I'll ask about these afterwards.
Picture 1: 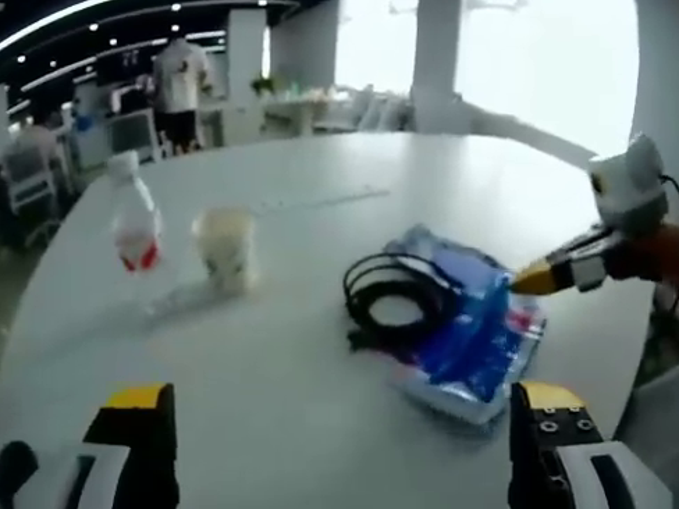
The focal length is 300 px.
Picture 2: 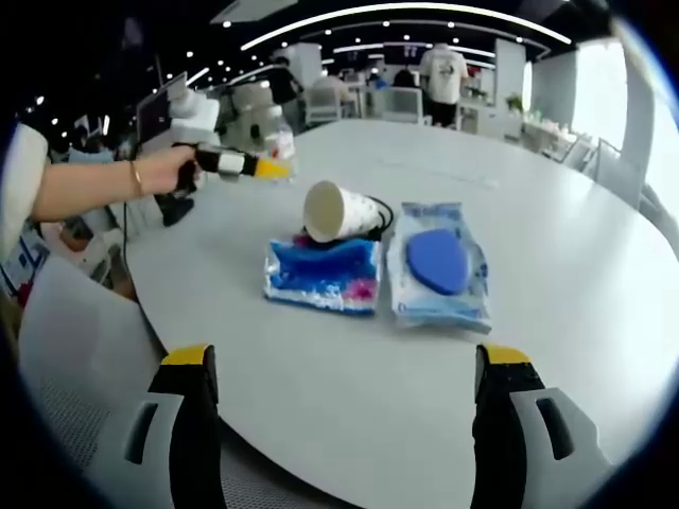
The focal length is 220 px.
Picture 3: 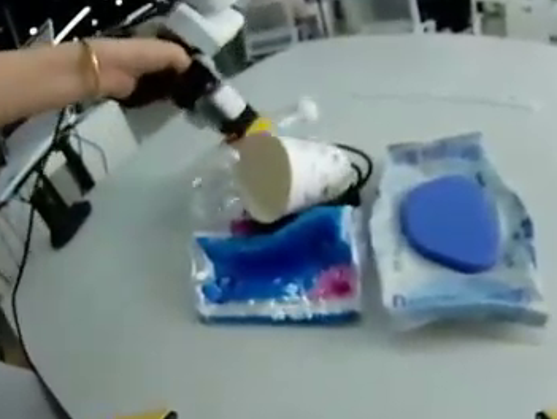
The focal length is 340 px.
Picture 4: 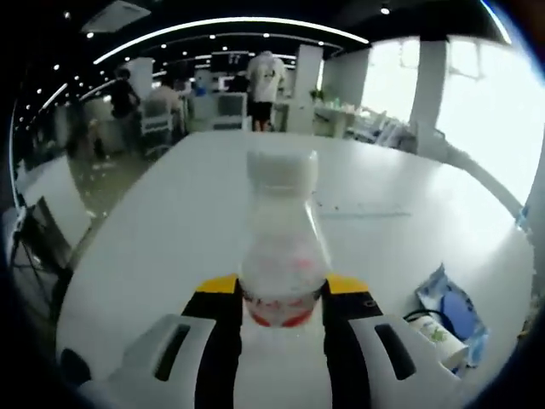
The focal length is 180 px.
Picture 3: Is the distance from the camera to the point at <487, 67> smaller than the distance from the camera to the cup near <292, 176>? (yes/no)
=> No
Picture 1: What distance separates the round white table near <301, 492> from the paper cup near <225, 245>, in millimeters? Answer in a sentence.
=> That's roughly 231mm.
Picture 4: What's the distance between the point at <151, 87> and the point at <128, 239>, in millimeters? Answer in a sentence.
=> It's about 3592mm.
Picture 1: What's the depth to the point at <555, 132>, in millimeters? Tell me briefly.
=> Somewhere near 1664mm.
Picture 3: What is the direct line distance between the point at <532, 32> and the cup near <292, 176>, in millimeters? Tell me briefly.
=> Roughly 3076mm in a straight line.
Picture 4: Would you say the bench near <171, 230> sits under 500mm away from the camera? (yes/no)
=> Yes
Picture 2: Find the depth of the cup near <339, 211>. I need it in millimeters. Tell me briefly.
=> Looks like 243mm.
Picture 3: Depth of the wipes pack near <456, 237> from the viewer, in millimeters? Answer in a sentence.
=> It's 219mm away.
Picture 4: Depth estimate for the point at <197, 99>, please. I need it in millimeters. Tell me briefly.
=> Looks like 2525mm.
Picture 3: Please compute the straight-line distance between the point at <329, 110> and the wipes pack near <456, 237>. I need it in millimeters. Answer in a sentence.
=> My estimate is 336mm.
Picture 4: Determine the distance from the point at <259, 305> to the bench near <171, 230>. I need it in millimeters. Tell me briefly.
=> roughly 248mm
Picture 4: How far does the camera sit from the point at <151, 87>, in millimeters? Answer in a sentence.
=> The point at <151, 87> sits about 2200mm away.
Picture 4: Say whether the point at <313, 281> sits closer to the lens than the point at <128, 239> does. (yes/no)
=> Yes
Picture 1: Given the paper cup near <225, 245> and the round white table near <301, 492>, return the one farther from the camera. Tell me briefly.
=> Looks like the paper cup.
